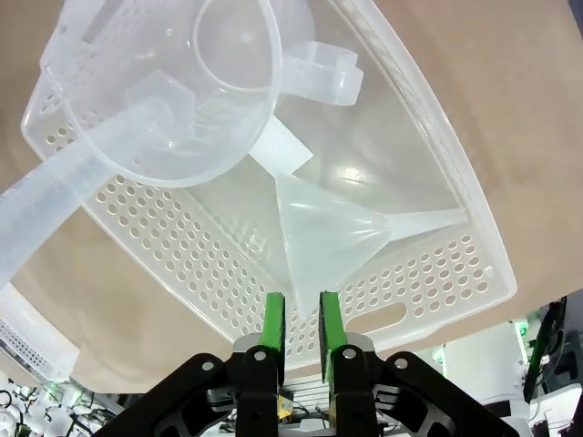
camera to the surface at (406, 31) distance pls Estimated at 17.1 cm.
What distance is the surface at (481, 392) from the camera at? I'd estimate 37.6 cm.
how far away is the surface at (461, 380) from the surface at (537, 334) Best guess: 15.4 cm.
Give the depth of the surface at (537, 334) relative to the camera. It's roughly 41.3 cm from the lens.
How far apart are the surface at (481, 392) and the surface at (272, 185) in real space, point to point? approx 41.5 cm
